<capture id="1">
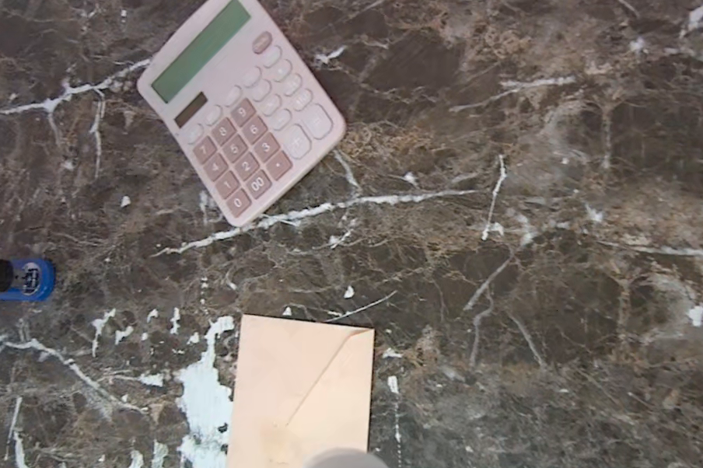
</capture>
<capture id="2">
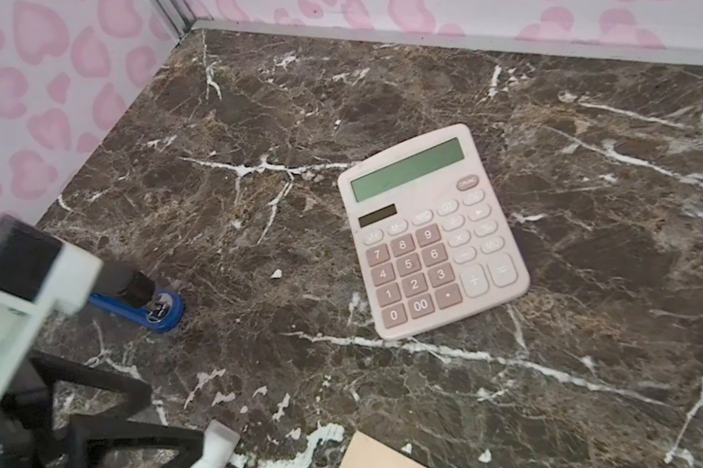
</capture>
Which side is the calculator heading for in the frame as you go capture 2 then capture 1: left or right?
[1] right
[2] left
[2] left
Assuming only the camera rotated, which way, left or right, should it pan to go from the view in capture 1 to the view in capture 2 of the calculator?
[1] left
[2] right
[1] left
